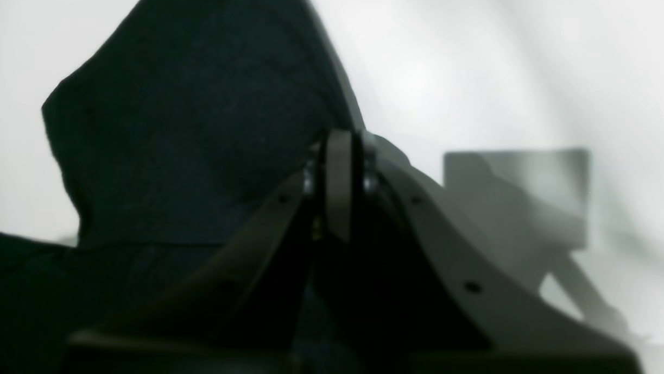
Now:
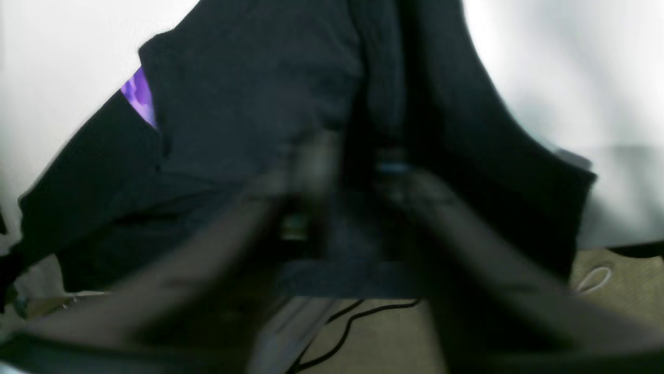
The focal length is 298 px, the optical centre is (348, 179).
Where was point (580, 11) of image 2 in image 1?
out of view
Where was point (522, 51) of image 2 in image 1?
out of view
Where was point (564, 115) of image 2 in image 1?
out of view
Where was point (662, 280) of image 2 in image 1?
out of view
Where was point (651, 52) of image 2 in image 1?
out of view
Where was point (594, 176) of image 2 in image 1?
out of view
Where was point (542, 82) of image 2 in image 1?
out of view
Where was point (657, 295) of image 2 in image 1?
out of view
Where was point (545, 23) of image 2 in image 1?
out of view
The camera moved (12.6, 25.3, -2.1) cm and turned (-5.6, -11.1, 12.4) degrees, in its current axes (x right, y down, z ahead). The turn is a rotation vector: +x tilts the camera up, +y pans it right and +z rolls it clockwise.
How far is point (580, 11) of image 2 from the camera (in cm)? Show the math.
Match in image 1: out of view, so can't triangulate
Estimated depth ≈ 10.9 cm
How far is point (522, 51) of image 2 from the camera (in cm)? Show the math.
Match in image 1: out of view, so can't triangulate
Estimated depth ≈ 12.2 cm
